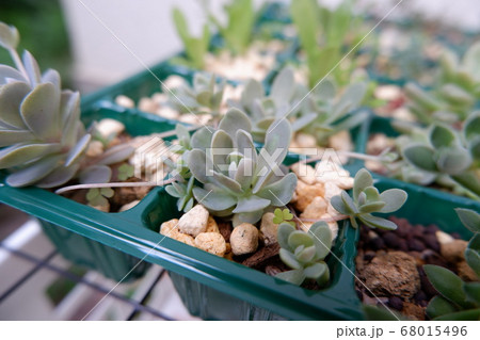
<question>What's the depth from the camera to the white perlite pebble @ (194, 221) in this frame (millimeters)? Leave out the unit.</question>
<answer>145</answer>
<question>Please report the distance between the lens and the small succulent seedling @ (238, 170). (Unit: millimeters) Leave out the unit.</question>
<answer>136</answer>
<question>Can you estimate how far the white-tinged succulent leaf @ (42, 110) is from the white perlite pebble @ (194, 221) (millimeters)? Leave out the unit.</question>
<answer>69</answer>
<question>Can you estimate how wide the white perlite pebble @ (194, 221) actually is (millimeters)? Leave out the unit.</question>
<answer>13</answer>
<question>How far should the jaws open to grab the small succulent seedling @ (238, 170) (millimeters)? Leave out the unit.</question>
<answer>43</answer>
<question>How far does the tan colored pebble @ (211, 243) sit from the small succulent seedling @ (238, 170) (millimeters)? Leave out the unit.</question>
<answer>29</answer>
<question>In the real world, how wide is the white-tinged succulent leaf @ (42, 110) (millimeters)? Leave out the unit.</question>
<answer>14</answer>
